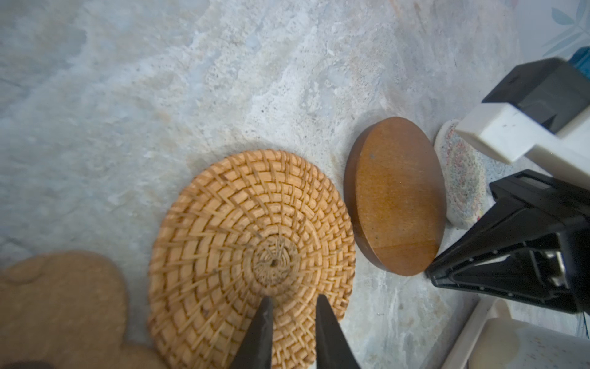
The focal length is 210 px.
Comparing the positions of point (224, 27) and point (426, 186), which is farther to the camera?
point (426, 186)

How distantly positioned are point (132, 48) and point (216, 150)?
0.05m

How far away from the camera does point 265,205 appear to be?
10.1 centimetres

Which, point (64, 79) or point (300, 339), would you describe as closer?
point (64, 79)

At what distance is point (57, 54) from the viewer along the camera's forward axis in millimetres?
73

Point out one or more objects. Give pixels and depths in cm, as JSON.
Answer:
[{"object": "tan rattan coaster", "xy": [252, 224], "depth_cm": 9.7}]

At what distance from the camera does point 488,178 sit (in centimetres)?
24.3

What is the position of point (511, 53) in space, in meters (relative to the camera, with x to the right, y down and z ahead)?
(0.377, -0.217, 0.352)

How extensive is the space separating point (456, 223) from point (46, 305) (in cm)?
26.7

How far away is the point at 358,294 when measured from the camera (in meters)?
0.14

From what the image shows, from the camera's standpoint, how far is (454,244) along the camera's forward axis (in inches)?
6.46

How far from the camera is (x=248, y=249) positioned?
0.313 ft

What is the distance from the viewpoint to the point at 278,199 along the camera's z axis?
0.10 m

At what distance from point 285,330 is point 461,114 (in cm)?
27.9

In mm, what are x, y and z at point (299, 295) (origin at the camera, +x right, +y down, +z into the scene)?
(5, 51, 107)

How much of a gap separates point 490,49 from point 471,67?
88mm

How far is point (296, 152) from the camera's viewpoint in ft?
0.39

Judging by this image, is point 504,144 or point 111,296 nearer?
point 111,296
